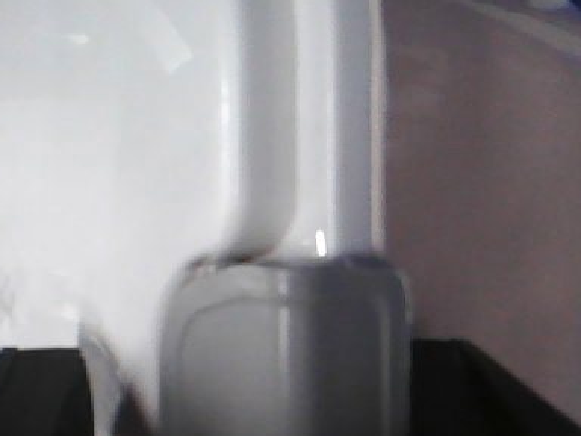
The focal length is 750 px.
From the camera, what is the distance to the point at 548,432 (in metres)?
0.087

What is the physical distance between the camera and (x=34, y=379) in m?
0.095

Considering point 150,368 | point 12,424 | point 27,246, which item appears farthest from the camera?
point 27,246

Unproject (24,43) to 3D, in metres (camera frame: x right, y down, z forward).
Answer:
(-0.049, -0.032, 0.133)

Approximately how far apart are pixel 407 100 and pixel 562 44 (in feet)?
0.201

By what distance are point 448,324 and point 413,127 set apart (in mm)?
38

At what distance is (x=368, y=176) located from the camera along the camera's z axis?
97mm

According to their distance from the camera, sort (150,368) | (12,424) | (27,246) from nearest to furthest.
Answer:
(12,424)
(150,368)
(27,246)

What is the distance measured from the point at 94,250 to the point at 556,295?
0.094 metres

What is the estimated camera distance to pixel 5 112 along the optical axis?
141 millimetres

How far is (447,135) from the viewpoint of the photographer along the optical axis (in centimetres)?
12.6

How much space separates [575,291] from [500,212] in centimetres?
3.5

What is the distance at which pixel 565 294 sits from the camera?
0.530ft

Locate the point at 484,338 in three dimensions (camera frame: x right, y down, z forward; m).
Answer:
(0.035, 0.022, 0.143)

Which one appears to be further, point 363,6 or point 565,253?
point 565,253

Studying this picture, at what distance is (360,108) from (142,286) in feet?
0.138

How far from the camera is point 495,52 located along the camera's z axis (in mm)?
139

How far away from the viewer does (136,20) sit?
0.109 m

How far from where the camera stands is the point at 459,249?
0.433 ft

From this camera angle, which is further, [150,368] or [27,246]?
[27,246]

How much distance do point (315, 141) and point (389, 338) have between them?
0.026 meters

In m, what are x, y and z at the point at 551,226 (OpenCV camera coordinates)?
(0.051, 0.001, 0.156)

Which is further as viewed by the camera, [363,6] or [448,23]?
[448,23]
